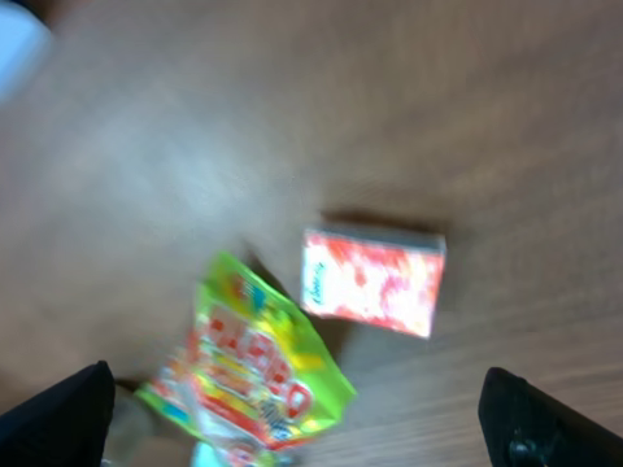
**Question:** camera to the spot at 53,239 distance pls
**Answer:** The camera is 32.9 cm from the spot at 53,239.

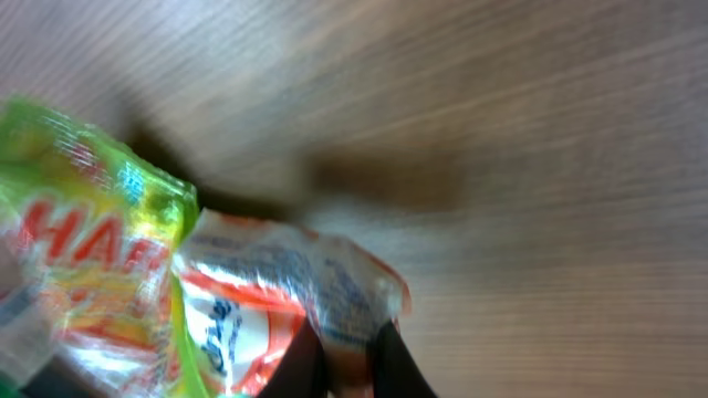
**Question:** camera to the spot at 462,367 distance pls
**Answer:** The camera is 17.4 cm from the spot at 462,367.

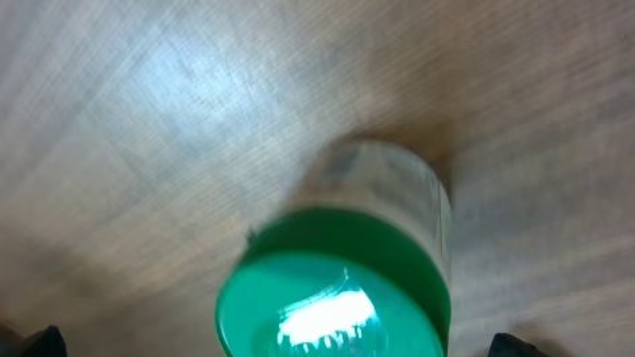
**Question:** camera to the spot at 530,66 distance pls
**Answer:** The camera is 15.8 cm from the spot at 530,66.

